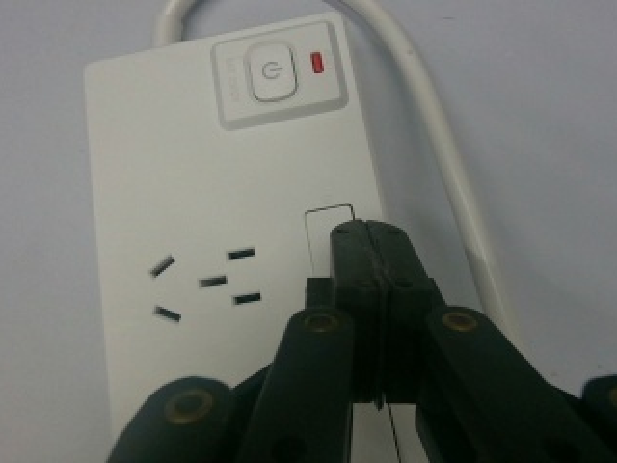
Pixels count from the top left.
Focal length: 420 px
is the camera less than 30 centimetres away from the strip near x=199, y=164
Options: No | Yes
Yes
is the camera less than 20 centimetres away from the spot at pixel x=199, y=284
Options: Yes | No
Yes
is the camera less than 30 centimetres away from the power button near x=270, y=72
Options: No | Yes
Yes
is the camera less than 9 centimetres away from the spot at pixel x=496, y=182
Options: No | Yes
No
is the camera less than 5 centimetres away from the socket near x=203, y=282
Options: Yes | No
No
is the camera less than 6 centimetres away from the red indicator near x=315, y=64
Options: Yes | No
No
